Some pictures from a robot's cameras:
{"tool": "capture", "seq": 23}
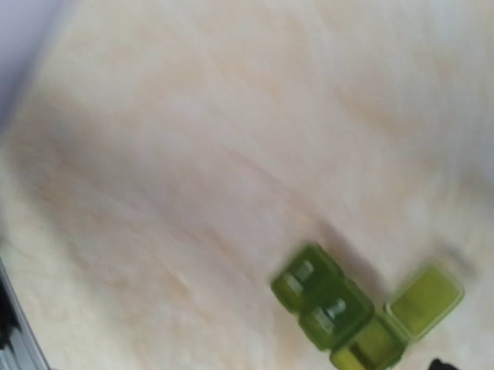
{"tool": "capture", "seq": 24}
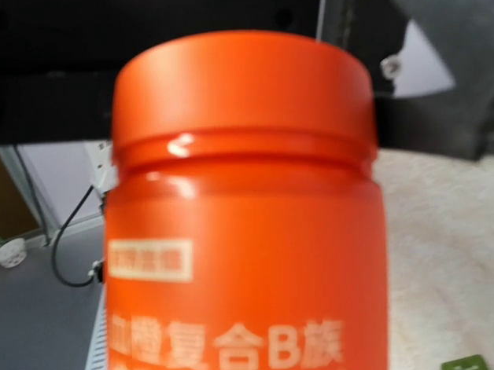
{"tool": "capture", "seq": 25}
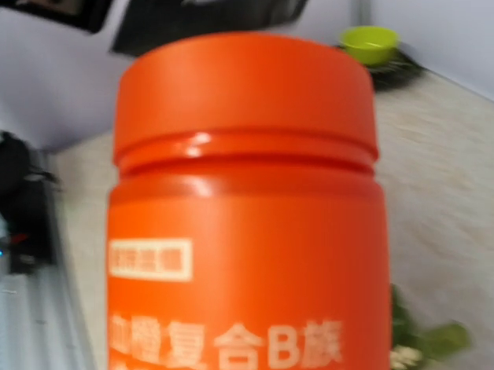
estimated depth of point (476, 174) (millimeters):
500
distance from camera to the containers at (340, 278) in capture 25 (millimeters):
51
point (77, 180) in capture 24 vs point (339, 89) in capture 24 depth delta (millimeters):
716
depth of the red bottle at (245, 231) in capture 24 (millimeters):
53
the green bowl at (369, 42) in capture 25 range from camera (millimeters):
781
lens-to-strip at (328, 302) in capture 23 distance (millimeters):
234
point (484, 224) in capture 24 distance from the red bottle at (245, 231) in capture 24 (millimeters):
522
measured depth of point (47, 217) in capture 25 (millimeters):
542
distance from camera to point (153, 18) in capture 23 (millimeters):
432
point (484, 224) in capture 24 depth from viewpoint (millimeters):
473
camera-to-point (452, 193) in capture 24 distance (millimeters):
546
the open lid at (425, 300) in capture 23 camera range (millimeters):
211
